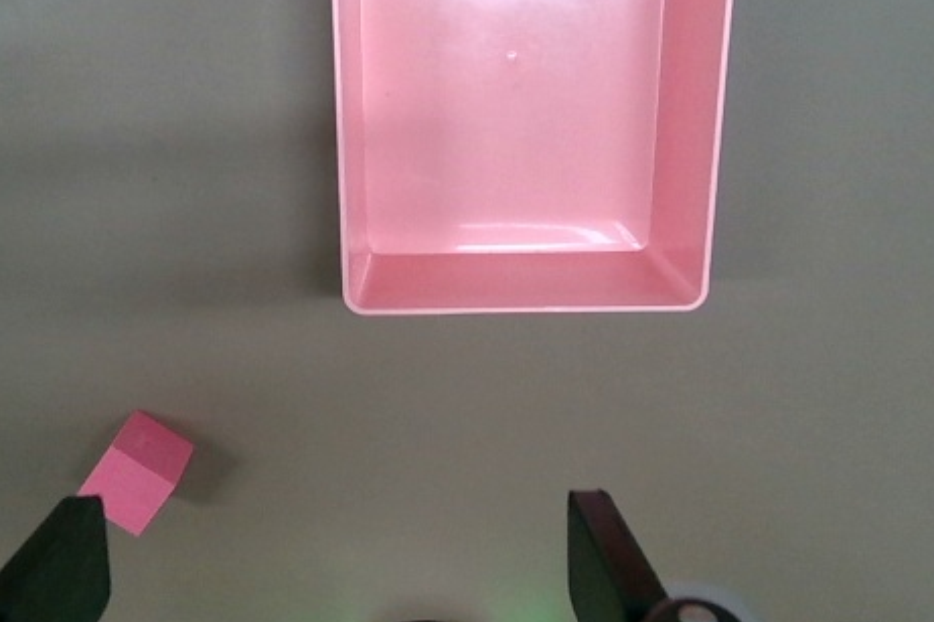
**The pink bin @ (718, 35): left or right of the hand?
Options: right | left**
right

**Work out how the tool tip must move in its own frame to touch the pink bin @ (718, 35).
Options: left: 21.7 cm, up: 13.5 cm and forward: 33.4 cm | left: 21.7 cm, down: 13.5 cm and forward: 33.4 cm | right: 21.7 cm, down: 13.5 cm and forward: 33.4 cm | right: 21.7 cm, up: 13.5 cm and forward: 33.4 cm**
right: 21.7 cm, up: 13.5 cm and forward: 33.4 cm

